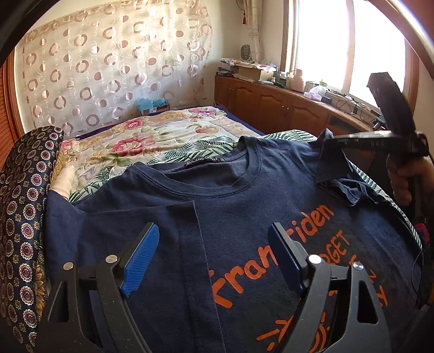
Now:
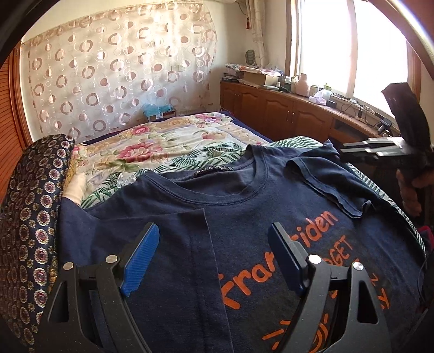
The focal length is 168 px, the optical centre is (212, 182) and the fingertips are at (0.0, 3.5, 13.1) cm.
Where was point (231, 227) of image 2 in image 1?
[223, 220]
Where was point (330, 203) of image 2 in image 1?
[326, 196]
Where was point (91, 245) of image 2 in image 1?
[78, 239]
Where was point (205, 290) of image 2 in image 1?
[195, 288]
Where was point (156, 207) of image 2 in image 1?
[144, 199]
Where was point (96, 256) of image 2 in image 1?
[83, 251]
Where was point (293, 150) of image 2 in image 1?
[287, 142]
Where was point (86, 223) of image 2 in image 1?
[73, 217]
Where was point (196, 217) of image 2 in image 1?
[185, 210]
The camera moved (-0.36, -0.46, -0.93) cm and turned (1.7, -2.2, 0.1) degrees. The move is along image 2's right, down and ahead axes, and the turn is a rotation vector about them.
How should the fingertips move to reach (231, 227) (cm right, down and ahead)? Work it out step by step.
Match in image 1: (223, 220)
Lens distortion: small
Corrected for the turn = (223, 220) rotated by (-1.7, 2.2, -0.1) degrees = (230, 225)
Shift in y = 225 − 227 = -2 px, too small to triangulate
Estimated depth ≈ 18.3 cm
Right of the camera = (x − centre x) × depth ÷ focal length = (231 − 212) × 18.3 ÷ 168 = 2.1 cm
Down from the camera = (y − centre y) × depth ÷ focal length = (227 − 182) × 18.3 ÷ 168 = 4.9 cm
Offset = (right, down, depth) − fingertips = (2.1, 4.9, 18.3) − (0.0, 3.5, 13.1) = (2.1, 1.4, 5.2) cm
Would closing now pinch that exact spot? no
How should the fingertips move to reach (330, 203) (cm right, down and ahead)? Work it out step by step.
Match in image 1: (326, 196)
Lens distortion: too large to triangulate
Estimated depth ≈ 21.2 cm
Right of the camera ≈ 18.2 cm
Down from the camera ≈ 3.2 cm
Offset = (right, down, depth) − fingertips = (18.2, 3.2, 21.2) − (0.0, 3.5, 13.1) = (18.2, -0.3, 8.1) cm
Would closing now pinch that exact spot? no
